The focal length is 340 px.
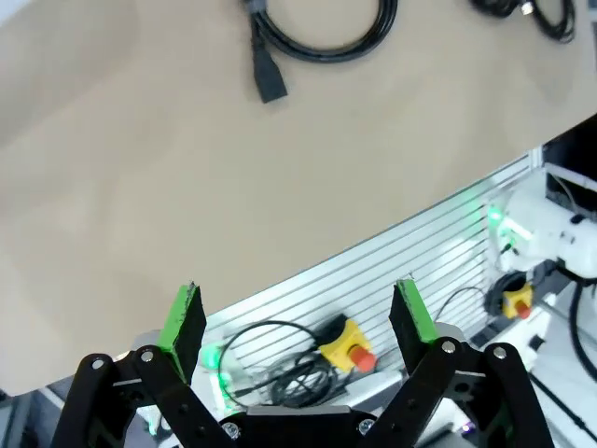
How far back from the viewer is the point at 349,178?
354 millimetres

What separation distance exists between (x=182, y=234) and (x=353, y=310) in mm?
414

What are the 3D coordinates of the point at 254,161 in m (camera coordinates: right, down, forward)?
(-0.041, -0.065, 0.314)

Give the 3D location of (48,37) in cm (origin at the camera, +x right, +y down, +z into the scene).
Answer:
(-22.2, -17.0, 20.4)

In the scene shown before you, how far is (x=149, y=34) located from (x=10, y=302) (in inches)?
12.58

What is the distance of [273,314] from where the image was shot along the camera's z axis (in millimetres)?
576

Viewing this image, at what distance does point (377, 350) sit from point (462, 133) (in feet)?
1.676

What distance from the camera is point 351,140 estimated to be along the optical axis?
33.8 centimetres

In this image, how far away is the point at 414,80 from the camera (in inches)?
13.13

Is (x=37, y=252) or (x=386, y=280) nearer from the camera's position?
(x=37, y=252)

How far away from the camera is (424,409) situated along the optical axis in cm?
7.5

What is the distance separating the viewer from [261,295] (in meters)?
0.552

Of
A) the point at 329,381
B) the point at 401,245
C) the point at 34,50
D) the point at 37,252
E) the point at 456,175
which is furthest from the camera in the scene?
the point at 329,381

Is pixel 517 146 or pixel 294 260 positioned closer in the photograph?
pixel 294 260

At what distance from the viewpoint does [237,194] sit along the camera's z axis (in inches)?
12.66

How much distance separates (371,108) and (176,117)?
194mm

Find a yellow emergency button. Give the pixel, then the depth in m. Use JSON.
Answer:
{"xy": [347, 347], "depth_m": 0.580}

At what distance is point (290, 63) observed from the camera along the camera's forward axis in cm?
28.9
